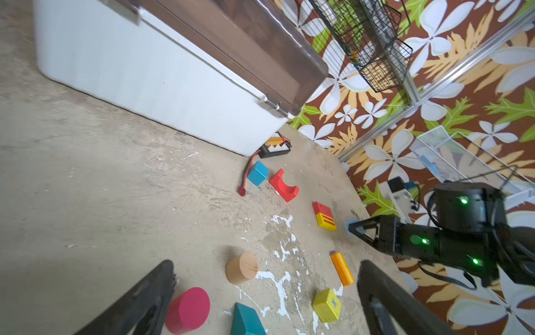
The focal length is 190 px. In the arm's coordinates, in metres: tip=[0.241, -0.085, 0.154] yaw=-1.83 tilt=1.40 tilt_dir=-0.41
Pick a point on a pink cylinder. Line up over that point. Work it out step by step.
Pink cylinder: pixel (188, 312)
Spot straight below the gripper: (156, 332)
Gap right in the image ≈ 0.013 m
Gap up in the image ≈ 0.011 m
Image right, in the arm's axes = (cos(yaw), sin(yaw)) = (cos(-1.83), sin(-1.83)) = (-0.256, -0.967)
Image up, in the arm's axes = (-sin(yaw), cos(yaw)) = (0.967, -0.256)
Move = gap right * image right + gap up * image up = 0.013 * (-0.256, -0.967) + 0.011 * (0.967, -0.256) = (0.007, -0.015) m
Target = tip + move = (0.241, -0.085) + (0.007, -0.015) = (0.248, -0.100) m
Length of the move = sqrt(0.007^2 + (-0.015)^2) = 0.017 m
Lined up before the move (within 0.02 m)? 0.017 < 0.02, so yes
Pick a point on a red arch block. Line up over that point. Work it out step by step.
Red arch block: pixel (288, 192)
Spot straight below the gripper: (156, 332)
Gap right in the image ≈ 0.173 m
Gap up in the image ≈ 0.239 m
Image right, in the arm's axes = (cos(yaw), sin(yaw)) = (cos(-1.83), sin(-1.83)) = (-0.256, -0.967)
Image up, in the arm's axes = (-sin(yaw), cos(yaw)) = (0.967, -0.256)
Move = gap right * image right + gap up * image up = 0.173 * (-0.256, -0.967) + 0.239 * (0.967, -0.256) = (0.187, -0.228) m
Target = tip + move = (0.241, -0.085) + (0.187, -0.228) = (0.428, -0.313) m
Length of the move = sqrt(0.187^2 + (-0.228)^2) = 0.295 m
Lined up before the move (within 0.02 m)? 0.295 >= 0.02, so no
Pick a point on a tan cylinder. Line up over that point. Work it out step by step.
Tan cylinder: pixel (242, 267)
Spot straight below the gripper: (156, 332)
Gap right in the image ≈ 0.064 m
Gap up in the image ≈ 0.060 m
Image right, in the arm's axes = (cos(yaw), sin(yaw)) = (cos(-1.83), sin(-1.83)) = (-0.256, -0.967)
Image up, in the arm's axes = (-sin(yaw), cos(yaw)) = (0.967, -0.256)
Move = gap right * image right + gap up * image up = 0.064 * (-0.256, -0.967) + 0.060 * (0.967, -0.256) = (0.042, -0.077) m
Target = tip + move = (0.241, -0.085) + (0.042, -0.077) = (0.283, -0.162) m
Length of the move = sqrt(0.042^2 + (-0.077)^2) = 0.088 m
Lined up before the move (within 0.02 m)? 0.088 >= 0.02, so no
